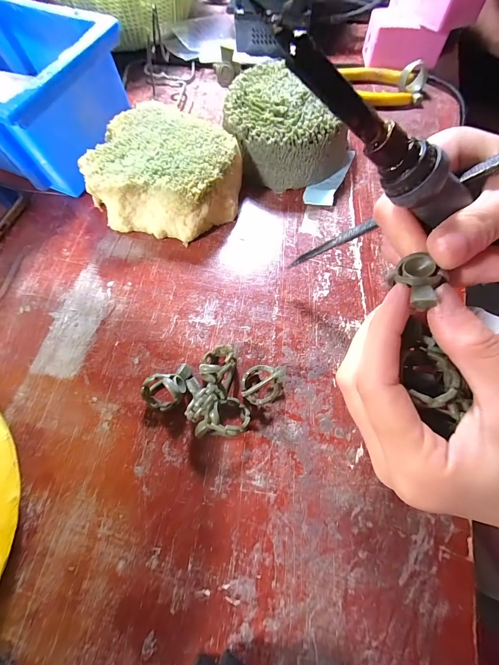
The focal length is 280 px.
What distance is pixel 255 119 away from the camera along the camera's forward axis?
21.9 cm

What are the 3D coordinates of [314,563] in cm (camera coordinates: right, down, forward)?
(3.5, 12.3, 15.1)

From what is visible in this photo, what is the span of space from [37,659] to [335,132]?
1.218 ft

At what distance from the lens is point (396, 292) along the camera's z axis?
0.378ft

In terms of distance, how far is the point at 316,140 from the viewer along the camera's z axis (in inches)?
8.58

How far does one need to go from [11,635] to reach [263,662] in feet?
0.425

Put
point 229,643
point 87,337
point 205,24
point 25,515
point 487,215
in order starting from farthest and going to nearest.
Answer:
point 205,24 → point 87,337 → point 25,515 → point 229,643 → point 487,215

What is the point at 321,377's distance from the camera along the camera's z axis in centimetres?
18.7

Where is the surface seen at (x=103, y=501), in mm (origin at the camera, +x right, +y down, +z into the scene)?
(-85, 99, 166)

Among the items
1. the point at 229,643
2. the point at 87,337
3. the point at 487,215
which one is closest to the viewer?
the point at 487,215

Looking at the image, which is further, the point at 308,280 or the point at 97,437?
the point at 308,280

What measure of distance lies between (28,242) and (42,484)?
0.192m

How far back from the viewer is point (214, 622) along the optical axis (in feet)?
0.472

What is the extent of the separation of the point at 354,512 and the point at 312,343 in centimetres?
10.1

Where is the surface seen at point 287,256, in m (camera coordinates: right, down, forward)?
(0.030, -0.060, 0.224)

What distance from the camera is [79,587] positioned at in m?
0.152

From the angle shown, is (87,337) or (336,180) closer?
(87,337)

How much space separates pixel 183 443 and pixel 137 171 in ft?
0.634

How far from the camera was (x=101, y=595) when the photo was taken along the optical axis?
14.9 centimetres

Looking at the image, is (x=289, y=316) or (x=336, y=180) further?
(x=336, y=180)

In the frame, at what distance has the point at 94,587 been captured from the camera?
15.1 centimetres

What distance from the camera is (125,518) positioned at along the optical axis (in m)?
0.163
